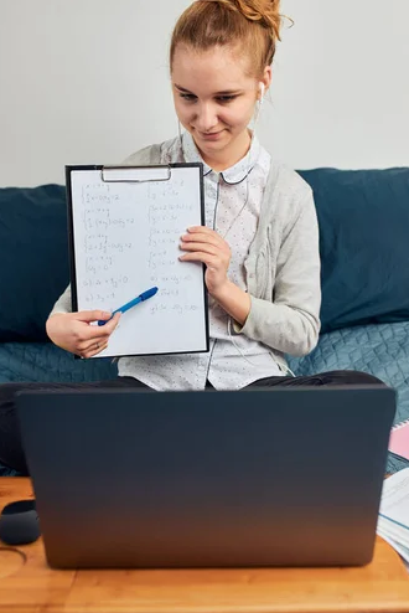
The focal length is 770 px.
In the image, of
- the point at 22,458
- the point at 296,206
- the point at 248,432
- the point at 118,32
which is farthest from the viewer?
the point at 118,32

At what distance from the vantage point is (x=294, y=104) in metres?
2.07

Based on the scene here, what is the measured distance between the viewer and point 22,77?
2.02 metres

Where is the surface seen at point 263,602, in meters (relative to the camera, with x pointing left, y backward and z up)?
(-0.06, -0.75, -0.29)

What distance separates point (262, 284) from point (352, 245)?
456 millimetres

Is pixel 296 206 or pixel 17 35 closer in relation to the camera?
pixel 296 206

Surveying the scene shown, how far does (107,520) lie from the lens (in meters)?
0.77

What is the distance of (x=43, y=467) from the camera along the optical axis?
0.74 metres

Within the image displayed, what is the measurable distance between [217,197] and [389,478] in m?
0.61

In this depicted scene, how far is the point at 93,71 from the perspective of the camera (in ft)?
6.60

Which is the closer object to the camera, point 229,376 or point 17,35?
point 229,376

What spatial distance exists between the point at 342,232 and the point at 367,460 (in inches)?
44.4

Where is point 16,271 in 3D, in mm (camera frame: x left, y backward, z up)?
(435, -1782, 82)

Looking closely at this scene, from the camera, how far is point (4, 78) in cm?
202

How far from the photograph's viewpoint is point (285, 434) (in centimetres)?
72

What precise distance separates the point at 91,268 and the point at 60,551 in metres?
0.54

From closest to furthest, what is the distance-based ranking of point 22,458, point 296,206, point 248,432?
point 248,432
point 22,458
point 296,206

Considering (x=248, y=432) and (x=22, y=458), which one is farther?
(x=22, y=458)

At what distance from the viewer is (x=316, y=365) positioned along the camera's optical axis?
1.70 meters

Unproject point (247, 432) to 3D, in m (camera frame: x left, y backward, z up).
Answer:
(-0.04, -0.72, -0.12)

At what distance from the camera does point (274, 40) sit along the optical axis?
4.50 ft

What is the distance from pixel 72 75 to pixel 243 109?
0.87m

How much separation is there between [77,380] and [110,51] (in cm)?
88
